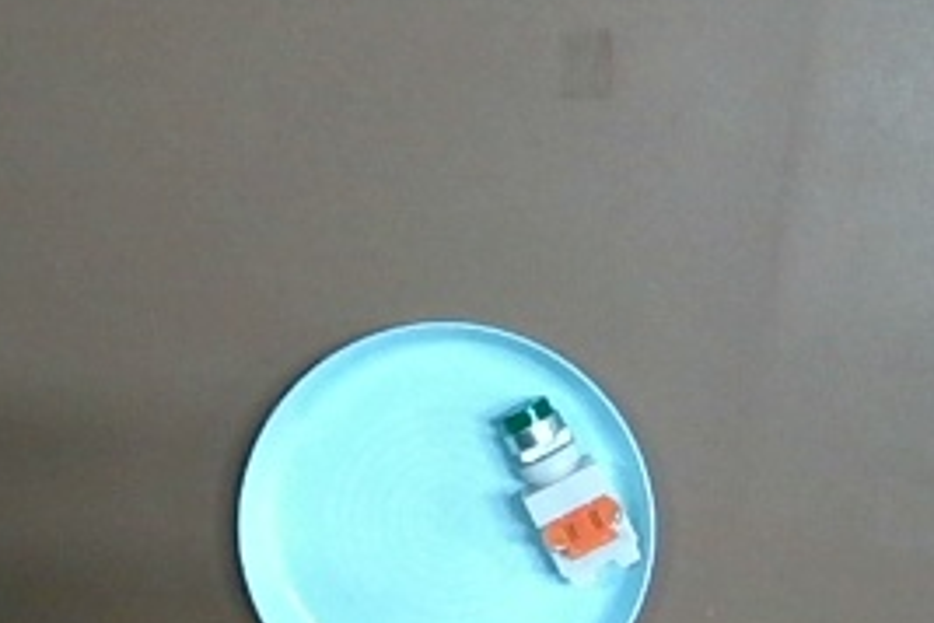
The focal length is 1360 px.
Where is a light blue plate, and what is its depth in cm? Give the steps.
Location: (404, 582)
Endpoints: (239, 528), (655, 528)
Size in pixels = 655 - 239 = 416 px
Real size ≈ 18.5 cm
Depth = focal length × real size / size in pixels = 1360 × 18.5 / 416 = 60.5 cm
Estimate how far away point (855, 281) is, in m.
0.597
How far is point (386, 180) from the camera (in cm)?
60.3
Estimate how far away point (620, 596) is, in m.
0.605
